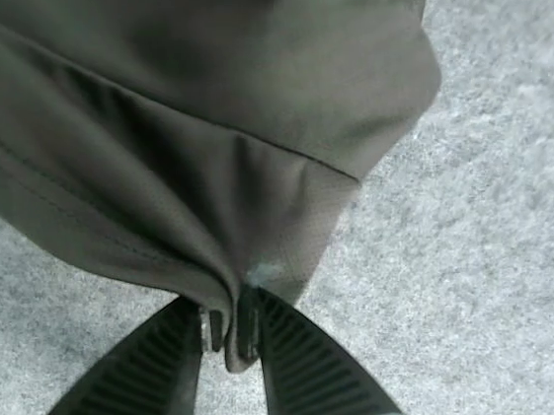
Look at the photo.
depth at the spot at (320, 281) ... 19.7 centimetres
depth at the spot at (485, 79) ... 18.1 centimetres
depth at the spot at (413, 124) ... 18.0 centimetres
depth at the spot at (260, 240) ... 16.7 centimetres
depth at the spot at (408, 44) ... 16.4 centimetres
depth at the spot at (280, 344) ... 10.5 centimetres
